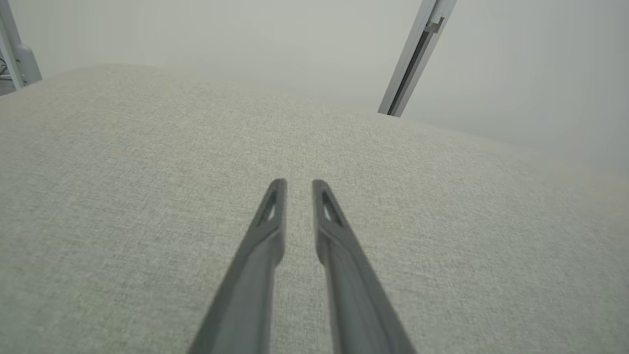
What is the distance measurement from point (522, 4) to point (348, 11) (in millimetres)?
391

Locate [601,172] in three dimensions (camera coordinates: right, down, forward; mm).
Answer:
(460, -7, 404)

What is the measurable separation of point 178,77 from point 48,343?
345 mm

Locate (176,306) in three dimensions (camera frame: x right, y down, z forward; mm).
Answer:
(-74, 69, 138)

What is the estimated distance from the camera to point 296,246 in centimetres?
18.0

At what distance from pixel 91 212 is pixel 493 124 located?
2.930ft

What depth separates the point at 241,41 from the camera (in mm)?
613

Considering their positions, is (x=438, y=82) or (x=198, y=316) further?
(x=438, y=82)

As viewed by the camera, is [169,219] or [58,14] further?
[58,14]

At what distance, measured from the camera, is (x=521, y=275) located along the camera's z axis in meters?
0.202

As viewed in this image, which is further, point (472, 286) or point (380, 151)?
point (380, 151)

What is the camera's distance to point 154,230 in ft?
0.544

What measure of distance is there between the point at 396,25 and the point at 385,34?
0.030 meters

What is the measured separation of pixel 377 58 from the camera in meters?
0.640

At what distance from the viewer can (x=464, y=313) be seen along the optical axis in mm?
170

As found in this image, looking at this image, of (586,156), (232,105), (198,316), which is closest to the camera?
(198,316)

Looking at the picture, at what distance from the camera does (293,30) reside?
59.9cm

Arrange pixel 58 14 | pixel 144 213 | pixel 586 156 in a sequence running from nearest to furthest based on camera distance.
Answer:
pixel 144 213, pixel 58 14, pixel 586 156

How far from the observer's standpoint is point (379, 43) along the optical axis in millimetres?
616

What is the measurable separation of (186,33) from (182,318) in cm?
67.2

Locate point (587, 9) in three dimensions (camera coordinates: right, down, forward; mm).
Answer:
(622, -380, 551)

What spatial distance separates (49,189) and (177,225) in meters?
0.099

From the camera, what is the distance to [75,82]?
0.305 m
